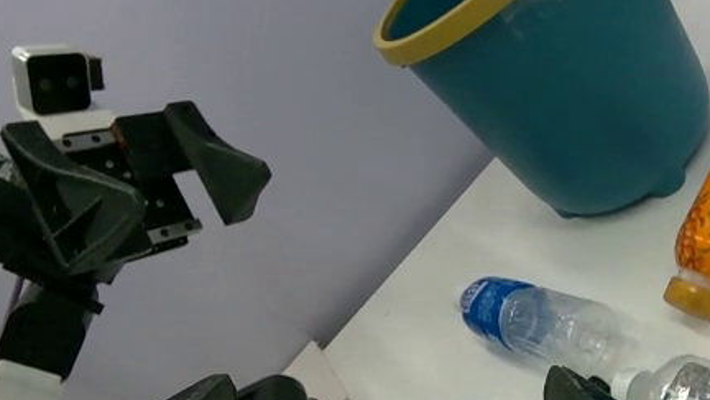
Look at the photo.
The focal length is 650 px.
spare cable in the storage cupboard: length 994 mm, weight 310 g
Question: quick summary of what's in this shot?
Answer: A black robot gripper is at the left, with a teal bin with a yellow rim and a few plastic bottles on a white surface to the right.

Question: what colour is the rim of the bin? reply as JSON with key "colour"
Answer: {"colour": "yellow"}

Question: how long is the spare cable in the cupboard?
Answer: The spare cable is 994 mm long.

Question: Is the blue-ended bottle near x=541, y=315 small enough across to fit a 9 centimetres opening?
Answer: yes

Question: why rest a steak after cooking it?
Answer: Resting lets the juices settle back through the meat, so less runs out when you cut it.

Question: From where this photo was taken, how far away is the blue-ended bottle near x=541, y=315 (centimetres)?
Answer: About 58.5 centimetres from the camera.

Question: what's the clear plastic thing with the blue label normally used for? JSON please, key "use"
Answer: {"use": "holding drinks such as water"}

